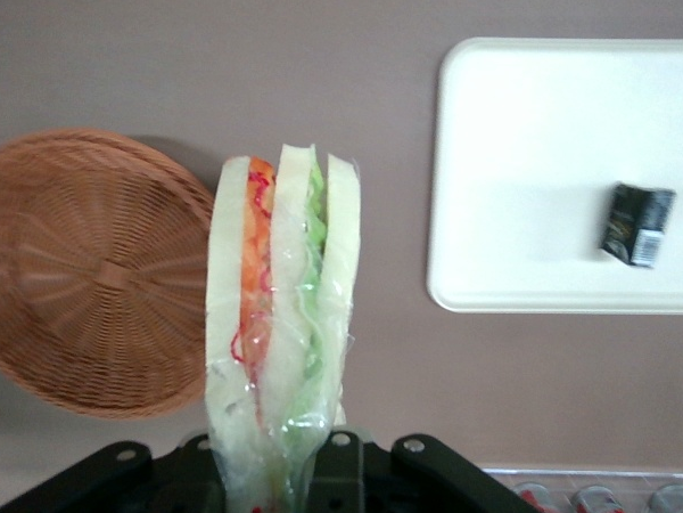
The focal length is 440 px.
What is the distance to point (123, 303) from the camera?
46.7cm

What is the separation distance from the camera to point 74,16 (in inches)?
15.98

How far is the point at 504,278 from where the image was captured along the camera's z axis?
472 mm

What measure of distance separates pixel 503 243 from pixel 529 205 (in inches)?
1.80

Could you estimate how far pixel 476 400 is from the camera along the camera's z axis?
0.516 m

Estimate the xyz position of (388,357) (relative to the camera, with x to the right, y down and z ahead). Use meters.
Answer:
(0.054, 0.115, 0.501)

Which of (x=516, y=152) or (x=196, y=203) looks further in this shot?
(x=516, y=152)

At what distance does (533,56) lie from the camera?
410 mm

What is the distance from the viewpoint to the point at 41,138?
377 millimetres

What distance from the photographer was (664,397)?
1.678 feet

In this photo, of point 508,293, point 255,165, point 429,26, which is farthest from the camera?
point 508,293

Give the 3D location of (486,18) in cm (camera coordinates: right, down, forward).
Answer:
(13.3, -21.8, 40.4)

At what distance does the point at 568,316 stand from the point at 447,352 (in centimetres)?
13.8

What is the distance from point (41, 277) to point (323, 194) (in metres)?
0.430

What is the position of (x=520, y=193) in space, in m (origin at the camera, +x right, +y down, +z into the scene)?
(0.182, -0.064, 0.446)

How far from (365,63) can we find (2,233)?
0.394m

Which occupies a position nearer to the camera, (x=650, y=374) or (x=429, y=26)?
(x=429, y=26)

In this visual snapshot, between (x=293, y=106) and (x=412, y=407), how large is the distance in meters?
0.360

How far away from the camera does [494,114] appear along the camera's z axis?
0.425 meters

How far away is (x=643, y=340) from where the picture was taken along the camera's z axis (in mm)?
492

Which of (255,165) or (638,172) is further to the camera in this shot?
(638,172)

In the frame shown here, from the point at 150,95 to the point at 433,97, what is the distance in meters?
0.271

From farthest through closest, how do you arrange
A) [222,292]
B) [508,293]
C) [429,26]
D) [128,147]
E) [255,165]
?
[508,293] → [429,26] → [128,147] → [255,165] → [222,292]
